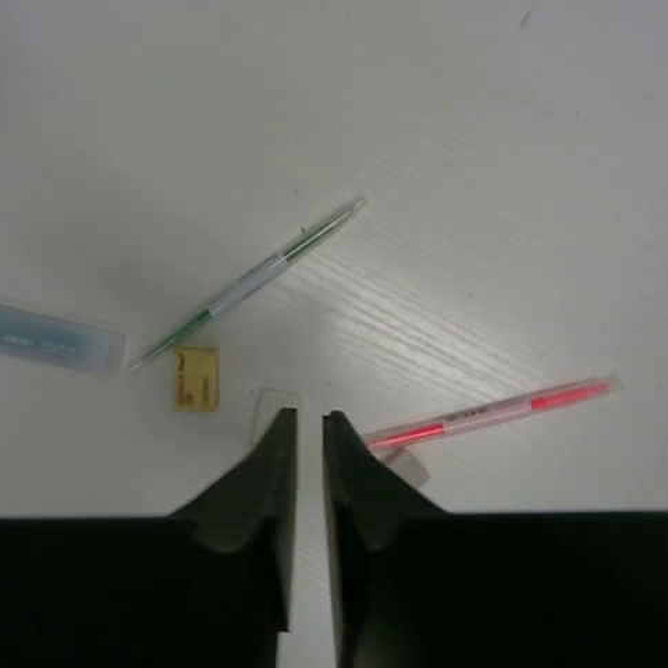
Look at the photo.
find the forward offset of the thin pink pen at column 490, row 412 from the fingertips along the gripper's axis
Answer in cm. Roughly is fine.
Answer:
8 centimetres forward.
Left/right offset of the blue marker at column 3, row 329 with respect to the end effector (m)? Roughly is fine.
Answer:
For the blue marker at column 3, row 329: 0.16 metres to the left.
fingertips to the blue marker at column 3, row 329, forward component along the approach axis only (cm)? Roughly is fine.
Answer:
The blue marker at column 3, row 329: 11 centimetres.
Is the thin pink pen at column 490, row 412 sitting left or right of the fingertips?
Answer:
Going by the photo, right.
